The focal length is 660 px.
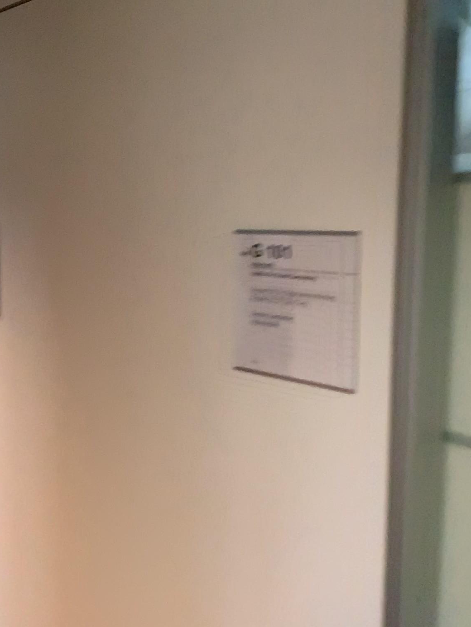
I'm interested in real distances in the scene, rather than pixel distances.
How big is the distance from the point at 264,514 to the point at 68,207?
694mm

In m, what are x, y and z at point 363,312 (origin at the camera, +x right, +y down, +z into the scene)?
(0.17, 0.00, 0.86)

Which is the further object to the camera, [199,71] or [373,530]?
[199,71]

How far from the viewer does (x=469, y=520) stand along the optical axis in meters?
0.91

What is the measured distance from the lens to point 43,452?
57.1 inches

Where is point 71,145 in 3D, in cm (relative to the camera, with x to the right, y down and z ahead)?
(-32, -33, 126)

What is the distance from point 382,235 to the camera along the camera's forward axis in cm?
83

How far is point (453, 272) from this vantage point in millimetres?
886

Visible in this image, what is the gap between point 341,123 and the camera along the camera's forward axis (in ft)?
2.81

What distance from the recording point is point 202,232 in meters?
1.03

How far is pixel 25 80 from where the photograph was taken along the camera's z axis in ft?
4.47

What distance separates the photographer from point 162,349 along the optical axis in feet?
3.71

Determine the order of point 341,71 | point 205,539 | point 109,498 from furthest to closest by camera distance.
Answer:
point 109,498, point 205,539, point 341,71

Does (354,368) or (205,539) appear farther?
(205,539)

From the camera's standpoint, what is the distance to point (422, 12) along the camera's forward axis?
768 millimetres

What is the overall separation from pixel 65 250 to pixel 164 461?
47cm

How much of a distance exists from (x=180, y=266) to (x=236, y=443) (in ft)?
0.97

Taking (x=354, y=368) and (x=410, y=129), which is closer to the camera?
(x=410, y=129)

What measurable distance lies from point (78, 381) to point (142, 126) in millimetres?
530

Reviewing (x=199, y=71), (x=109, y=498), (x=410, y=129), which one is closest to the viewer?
(x=410, y=129)

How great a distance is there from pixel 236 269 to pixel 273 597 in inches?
19.8

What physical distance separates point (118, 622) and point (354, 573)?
61cm

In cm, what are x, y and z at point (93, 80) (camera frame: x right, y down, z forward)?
(-26, -43, 119)
